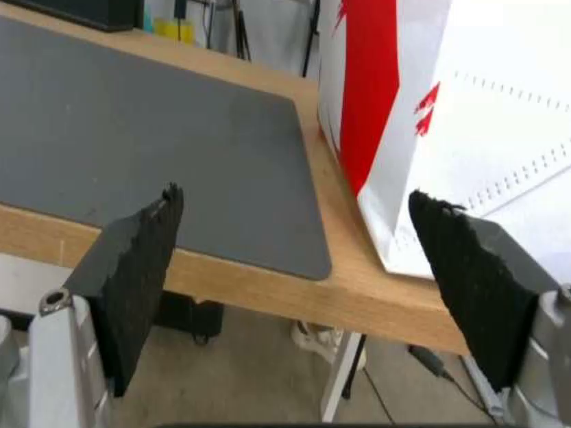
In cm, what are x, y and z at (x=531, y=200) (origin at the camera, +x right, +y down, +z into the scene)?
(13.8, -0.6, 19.2)

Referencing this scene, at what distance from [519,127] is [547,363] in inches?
5.28

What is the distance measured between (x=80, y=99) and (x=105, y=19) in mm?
369

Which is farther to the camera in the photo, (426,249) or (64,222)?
(64,222)

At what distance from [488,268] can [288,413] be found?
1044 mm

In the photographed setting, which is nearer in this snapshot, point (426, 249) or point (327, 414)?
point (426, 249)

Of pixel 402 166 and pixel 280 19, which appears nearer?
pixel 402 166

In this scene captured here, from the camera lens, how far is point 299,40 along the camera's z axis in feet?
8.792

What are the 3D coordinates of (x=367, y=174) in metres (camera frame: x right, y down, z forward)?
(0.055, -0.020, 0.224)

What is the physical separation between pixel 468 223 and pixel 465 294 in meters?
0.017

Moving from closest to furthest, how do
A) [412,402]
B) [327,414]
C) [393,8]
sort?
1. [393,8]
2. [327,414]
3. [412,402]

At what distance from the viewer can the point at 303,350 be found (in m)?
1.244

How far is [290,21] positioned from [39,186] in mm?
2700

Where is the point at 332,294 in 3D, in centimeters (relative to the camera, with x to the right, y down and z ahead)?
(2.6, 3.4, 18.9)

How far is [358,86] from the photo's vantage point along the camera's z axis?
23.1 cm

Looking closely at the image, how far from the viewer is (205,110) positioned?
0.374 metres

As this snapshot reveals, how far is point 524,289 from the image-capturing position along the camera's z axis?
0.290 feet

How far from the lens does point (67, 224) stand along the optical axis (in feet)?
0.562

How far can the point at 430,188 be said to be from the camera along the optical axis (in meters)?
0.196

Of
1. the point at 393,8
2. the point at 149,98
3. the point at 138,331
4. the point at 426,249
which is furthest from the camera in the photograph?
the point at 149,98

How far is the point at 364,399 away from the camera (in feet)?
3.746

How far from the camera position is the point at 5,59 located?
1.133ft

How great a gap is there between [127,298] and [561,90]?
8.68 inches
